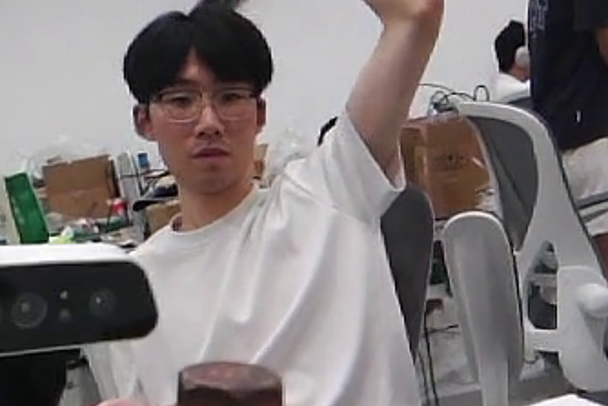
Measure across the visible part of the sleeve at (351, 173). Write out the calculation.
Actual span ≈ 10.5 cm
Endpoints: (318, 147), (390, 203)
Span in the image = √((390 − 318)² + (203 − 147)²) = 91 px
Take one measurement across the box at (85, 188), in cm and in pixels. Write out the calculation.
Actual span ≈ 26.7 cm
Endpoints: (46, 188), (113, 188)
Span in the image = 113 − 46 = 67 px
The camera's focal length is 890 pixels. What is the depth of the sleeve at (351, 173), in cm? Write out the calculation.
Distance = focal length × actual span / span in the image = 890 × 10.5 / 91 = 102.7 cm
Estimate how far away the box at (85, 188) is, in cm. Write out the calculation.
Distance = focal length × actual span / span in the image = 890 × 26.7 / 67 = 354.7 cm
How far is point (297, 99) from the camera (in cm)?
384.6
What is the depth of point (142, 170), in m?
3.52
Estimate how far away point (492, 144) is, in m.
2.00
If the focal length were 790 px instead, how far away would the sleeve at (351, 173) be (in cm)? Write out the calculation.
Distance = focal length × actual span / span in the image = 790 × 10.5 / 91 = 91.2 cm
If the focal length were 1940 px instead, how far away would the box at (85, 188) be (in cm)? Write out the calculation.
Distance = focal length × actual span / span in the image = 1940 × 26.7 / 67 = 773.1 cm
